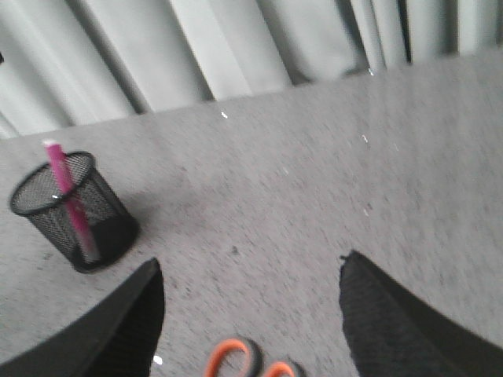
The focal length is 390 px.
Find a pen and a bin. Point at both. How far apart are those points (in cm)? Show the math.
Pen: at (59, 170), depth ≈ 38.7 cm
Bin: at (95, 216), depth ≈ 40.2 cm
Offset across the image ≈ 5.6 cm
Depth offset = 40.2 - 38.7 = 1.5 cm
Distance = √(offset across the image² + depth offset²) = √(5.6² + 1.5²) = 5.8 cm
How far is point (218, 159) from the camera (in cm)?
50.7
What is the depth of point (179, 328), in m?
0.330
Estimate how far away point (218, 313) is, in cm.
32.9
